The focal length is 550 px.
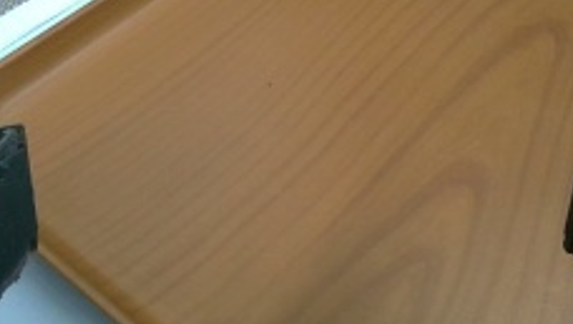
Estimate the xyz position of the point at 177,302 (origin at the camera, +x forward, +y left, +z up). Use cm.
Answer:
(15.1, 3.0, -3.8)

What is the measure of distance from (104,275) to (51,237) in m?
0.02

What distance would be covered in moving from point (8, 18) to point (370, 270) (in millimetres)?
163

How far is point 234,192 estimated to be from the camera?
17.3 cm

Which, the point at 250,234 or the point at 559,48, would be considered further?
the point at 559,48

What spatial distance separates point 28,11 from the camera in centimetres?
20.5

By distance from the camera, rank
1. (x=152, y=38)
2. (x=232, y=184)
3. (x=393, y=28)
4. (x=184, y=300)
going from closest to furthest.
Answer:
1. (x=184, y=300)
2. (x=232, y=184)
3. (x=152, y=38)
4. (x=393, y=28)

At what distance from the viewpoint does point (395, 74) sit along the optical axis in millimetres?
212

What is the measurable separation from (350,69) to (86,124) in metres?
0.10

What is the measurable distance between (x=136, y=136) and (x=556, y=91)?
6.42 inches

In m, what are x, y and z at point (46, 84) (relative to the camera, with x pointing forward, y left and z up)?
(0.183, 0.083, 0.027)

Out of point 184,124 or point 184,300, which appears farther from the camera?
point 184,124

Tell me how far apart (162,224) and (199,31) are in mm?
83

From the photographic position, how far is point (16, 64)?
0.573ft

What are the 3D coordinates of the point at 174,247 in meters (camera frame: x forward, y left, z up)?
(0.160, 0.033, -0.025)

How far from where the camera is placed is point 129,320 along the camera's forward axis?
0.14 meters

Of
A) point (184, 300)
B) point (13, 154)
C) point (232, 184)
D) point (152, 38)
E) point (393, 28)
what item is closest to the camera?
point (13, 154)

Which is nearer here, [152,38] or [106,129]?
[106,129]

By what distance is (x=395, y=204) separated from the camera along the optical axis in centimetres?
18.0

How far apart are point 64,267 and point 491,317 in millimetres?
119

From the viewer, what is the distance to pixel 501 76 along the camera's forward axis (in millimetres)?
220

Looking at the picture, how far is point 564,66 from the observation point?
0.755 ft

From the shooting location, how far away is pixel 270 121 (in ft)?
0.62
